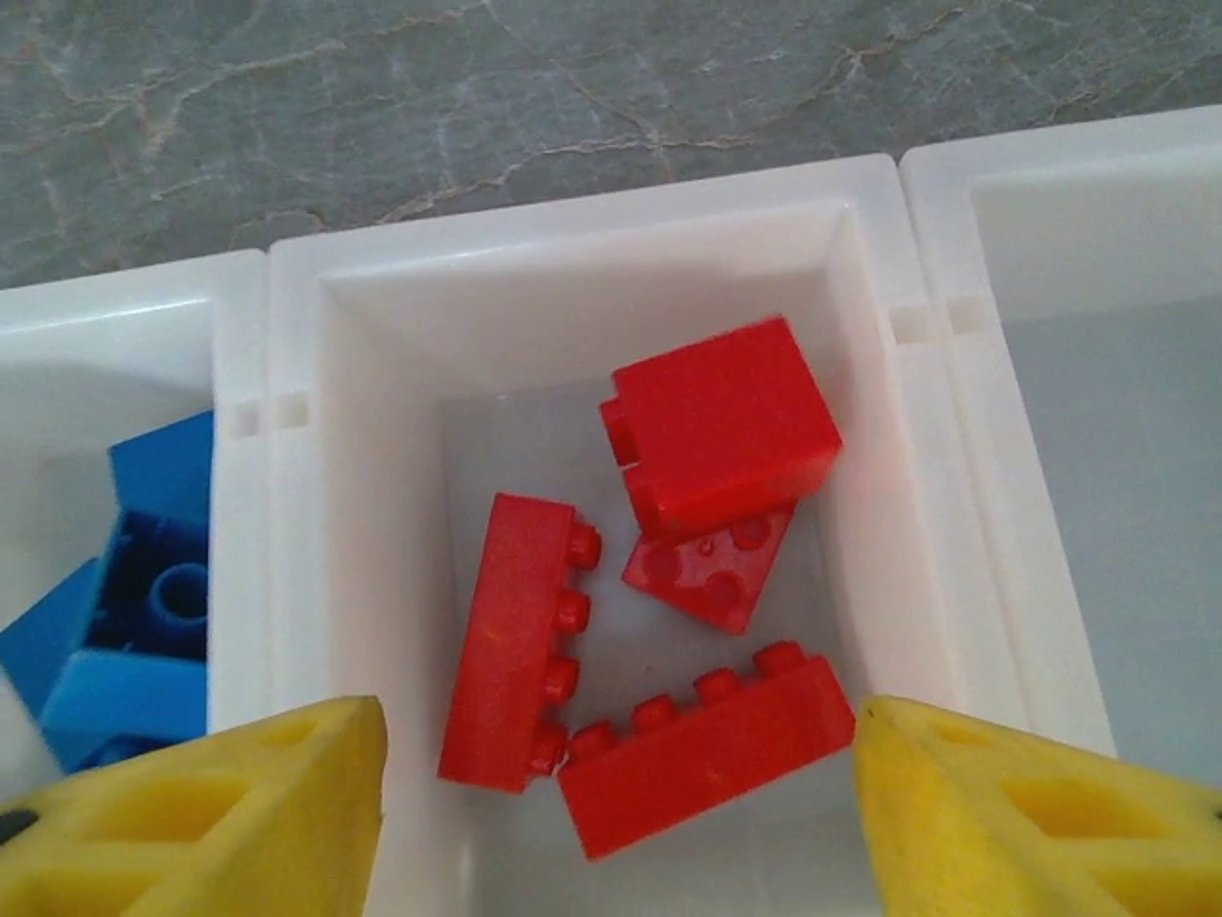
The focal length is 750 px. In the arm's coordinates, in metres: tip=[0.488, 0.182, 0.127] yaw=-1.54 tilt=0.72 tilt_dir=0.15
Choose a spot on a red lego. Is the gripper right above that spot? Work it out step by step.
Red lego: pixel (503, 744)
Going straight down, the gripper lands at: (655, 698)
Gap right in the picture ≈ -0.033 m
Gap up in the picture ≈ -0.009 m
Picture right, in the arm's axes = (cos(yaw), sin(yaw)) = (cos(-1.54), sin(-1.54)) = (0.031, -1.000)
Picture up, in the arm's axes = (-sin(yaw), cos(yaw)) = (1.000, 0.031)
Move = gap right × picture right + gap up × picture up = -0.033 × (0.031, -1.000) + (-0.009) × (1.000, 0.031) = (-0.010, 0.033) m
Target = tip + move = (0.488, 0.182) + (-0.010, 0.033) = (0.478, 0.215) m
Distance to move = √((-0.010)² + 0.033²) = 0.034 m
Lined up (within 0.02 m)? 0.034 ≥ 0.02, so no
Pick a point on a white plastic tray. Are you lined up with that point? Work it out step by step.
White plastic tray: pixel (1072, 239)
Going straight down, the gripper lands at: (655, 698)
Gap right in the picture ≈ 0.091 m
Gap up in the picture ≈ 0.093 m
Picture right, in the arm's axes = (cos(yaw), sin(yaw)) = (cos(-1.54), sin(-1.54)) = (0.031, -1.000)
Picture up, in the arm's axes = (-sin(yaw), cos(yaw)) = (1.000, 0.031)
Move = gap right × picture right + gap up × picture up = 0.091 × (0.031, -1.000) + 0.093 × (1.000, 0.031) = (0.096, -0.088) m
Target = tip + move = (0.488, 0.182) + (0.096, -0.088) = (0.584, 0.094) m
Distance to move = √(0.096² + (-0.088)²) = 0.130 m
Lined up (within 0.02 m)? 0.130 ≥ 0.02, so no
